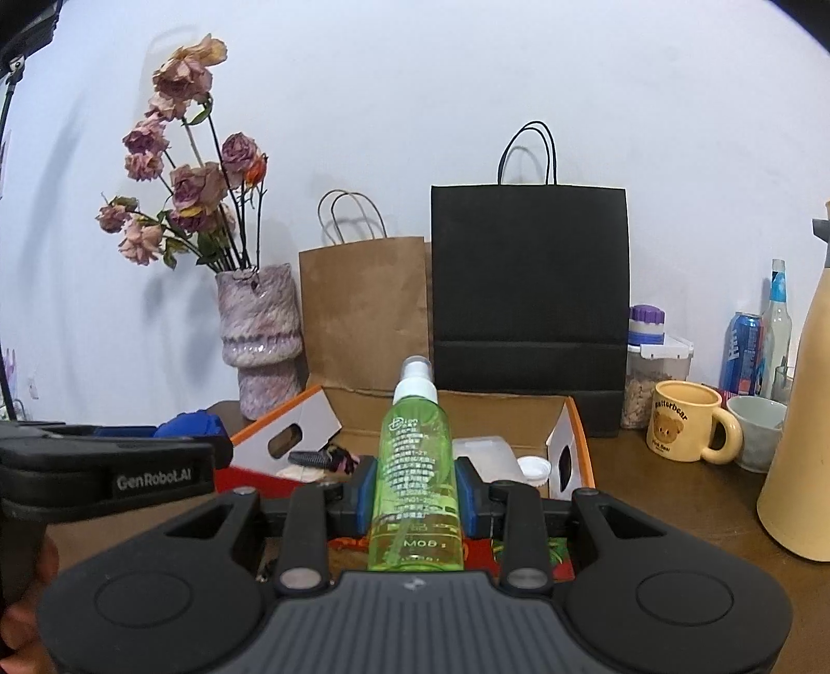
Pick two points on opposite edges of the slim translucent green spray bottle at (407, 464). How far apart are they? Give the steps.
True size ≈ 2.6 cm
Edge pixels: (377, 464), (454, 464)
Size in pixels = 454 - 377 = 77 px
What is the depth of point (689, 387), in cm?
43.1
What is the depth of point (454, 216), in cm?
44.8
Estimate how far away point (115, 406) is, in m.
0.819
